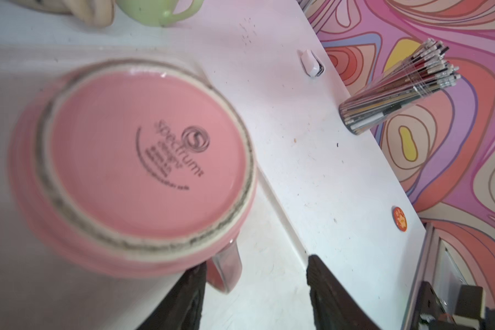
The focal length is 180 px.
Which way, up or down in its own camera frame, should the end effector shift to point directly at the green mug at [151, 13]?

up

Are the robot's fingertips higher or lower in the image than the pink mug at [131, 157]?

lower

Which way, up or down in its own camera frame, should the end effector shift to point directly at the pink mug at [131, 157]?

up

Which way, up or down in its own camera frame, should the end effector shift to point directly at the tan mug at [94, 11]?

up

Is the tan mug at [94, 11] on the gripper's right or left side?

left

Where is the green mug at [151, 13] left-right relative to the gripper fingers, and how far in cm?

left 11.9 cm

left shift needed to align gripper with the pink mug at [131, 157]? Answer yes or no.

yes

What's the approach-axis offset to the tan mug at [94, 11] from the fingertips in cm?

13.8 cm

